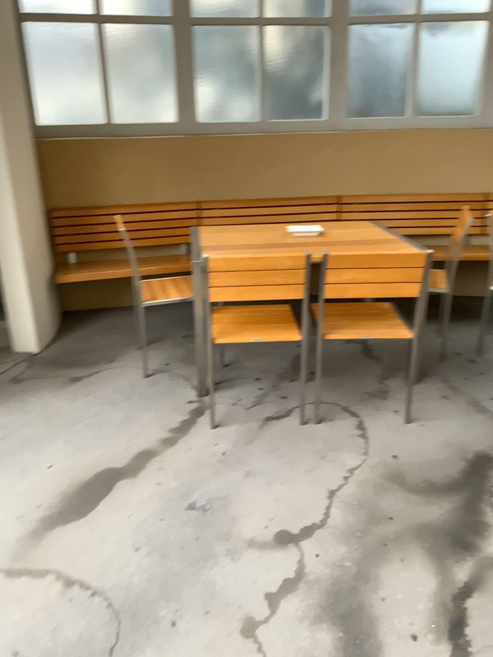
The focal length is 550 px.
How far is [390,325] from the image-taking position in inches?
104

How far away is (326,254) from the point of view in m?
2.29

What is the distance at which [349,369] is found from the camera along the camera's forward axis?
3.18 metres

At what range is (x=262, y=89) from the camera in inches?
161

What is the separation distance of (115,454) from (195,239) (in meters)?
1.02

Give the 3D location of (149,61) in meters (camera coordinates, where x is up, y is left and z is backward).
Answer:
(1.86, 0.69, -3.90)

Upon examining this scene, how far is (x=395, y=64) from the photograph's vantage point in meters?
4.11

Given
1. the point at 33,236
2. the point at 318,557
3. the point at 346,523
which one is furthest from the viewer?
the point at 33,236

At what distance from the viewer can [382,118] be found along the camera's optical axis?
13.7ft

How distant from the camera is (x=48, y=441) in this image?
250 centimetres

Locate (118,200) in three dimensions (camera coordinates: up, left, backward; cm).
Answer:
(89, 93, -399)

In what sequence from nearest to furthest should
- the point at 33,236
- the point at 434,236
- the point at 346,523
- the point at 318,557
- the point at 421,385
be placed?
1. the point at 318,557
2. the point at 346,523
3. the point at 421,385
4. the point at 33,236
5. the point at 434,236

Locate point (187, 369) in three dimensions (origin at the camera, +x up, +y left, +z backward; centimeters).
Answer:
(-28, 34, -320)

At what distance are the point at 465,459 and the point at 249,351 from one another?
4.52 ft

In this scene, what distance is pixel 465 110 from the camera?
4172 millimetres

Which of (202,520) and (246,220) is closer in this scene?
(202,520)

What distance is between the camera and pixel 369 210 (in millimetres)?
4152

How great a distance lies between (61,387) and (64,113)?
2.05 m

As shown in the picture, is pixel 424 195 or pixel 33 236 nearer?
pixel 33 236

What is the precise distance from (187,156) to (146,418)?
7.14ft

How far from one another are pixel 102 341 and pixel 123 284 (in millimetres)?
596

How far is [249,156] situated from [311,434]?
2.40 metres

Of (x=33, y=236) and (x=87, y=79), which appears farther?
(x=87, y=79)
